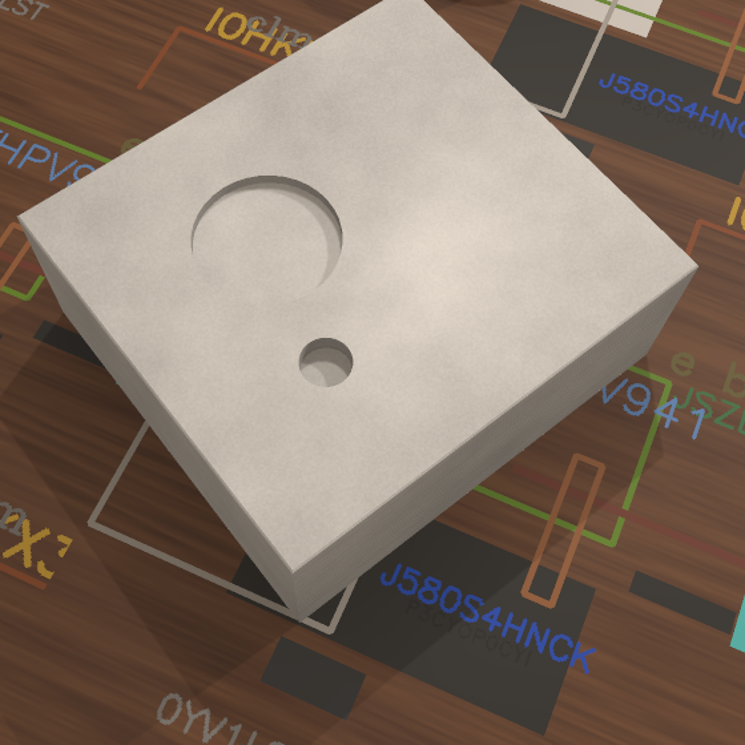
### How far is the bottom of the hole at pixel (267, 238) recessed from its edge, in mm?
4

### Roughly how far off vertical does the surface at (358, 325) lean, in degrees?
90

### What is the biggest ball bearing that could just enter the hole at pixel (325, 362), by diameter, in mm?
14

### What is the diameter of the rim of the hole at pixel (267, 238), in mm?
42

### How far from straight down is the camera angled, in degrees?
25

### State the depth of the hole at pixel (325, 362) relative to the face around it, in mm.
6

